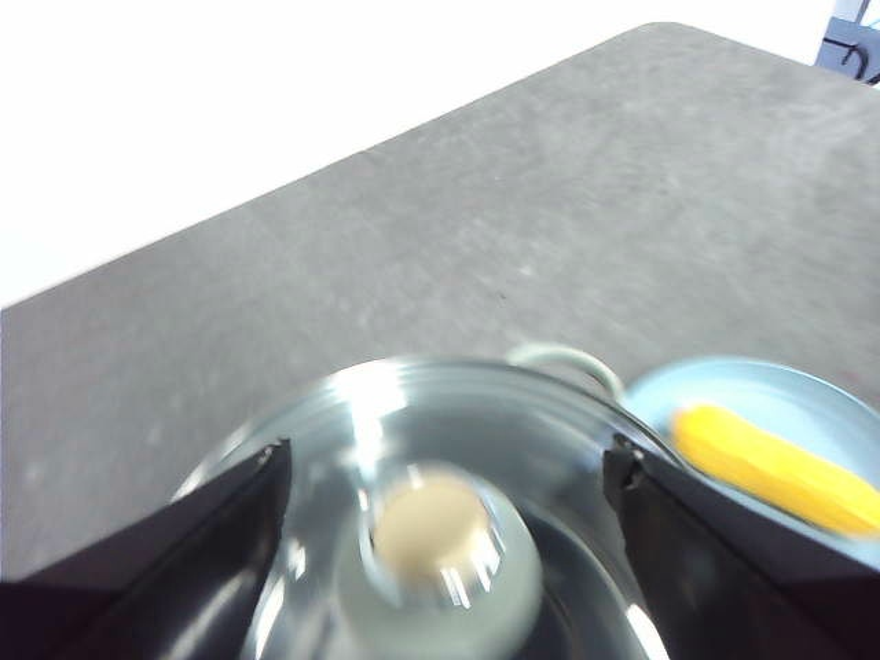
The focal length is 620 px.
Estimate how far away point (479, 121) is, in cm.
75.9
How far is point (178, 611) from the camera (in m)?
0.087
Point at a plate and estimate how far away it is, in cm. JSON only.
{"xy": [792, 404], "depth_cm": 44.7}
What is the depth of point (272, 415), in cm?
30.3
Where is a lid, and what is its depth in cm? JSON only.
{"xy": [509, 439], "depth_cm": 31.3}
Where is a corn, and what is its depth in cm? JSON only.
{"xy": [719, 443], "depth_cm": 39.7}
